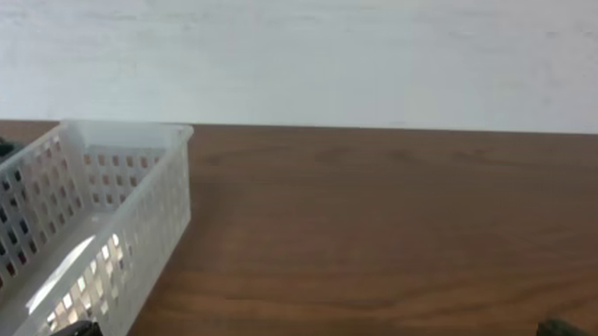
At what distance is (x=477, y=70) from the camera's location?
57.4cm

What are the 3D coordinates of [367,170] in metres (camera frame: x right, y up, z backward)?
(0.078, -0.004, -0.513)

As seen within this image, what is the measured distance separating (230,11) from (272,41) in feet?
0.196

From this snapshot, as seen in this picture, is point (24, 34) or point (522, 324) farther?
point (24, 34)

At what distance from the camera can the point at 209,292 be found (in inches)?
13.60

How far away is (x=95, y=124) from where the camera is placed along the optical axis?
40.0 cm

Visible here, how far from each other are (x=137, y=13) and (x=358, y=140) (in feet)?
1.029

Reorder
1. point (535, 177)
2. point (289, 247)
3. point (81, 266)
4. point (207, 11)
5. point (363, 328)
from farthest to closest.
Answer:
point (207, 11), point (535, 177), point (289, 247), point (363, 328), point (81, 266)

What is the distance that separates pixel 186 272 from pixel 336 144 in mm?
278

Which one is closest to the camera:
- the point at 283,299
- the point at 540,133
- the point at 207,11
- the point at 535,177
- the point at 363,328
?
the point at 363,328

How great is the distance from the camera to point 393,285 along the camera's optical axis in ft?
1.152

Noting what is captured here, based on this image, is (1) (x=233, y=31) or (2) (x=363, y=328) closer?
(2) (x=363, y=328)

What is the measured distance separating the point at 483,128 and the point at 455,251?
283 mm

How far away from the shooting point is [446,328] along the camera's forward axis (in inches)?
12.28

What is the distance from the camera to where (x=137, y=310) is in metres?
0.325

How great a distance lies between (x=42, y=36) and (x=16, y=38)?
0.036m

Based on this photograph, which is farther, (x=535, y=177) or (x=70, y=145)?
(x=535, y=177)

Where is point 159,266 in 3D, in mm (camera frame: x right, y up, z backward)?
(-111, -79, -360)

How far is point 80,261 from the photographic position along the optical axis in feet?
0.835

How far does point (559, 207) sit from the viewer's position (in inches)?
17.62

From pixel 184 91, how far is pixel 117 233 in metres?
0.351

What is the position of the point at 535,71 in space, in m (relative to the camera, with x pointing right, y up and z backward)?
(0.301, 0.122, -0.570)

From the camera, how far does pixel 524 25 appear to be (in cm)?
54.4
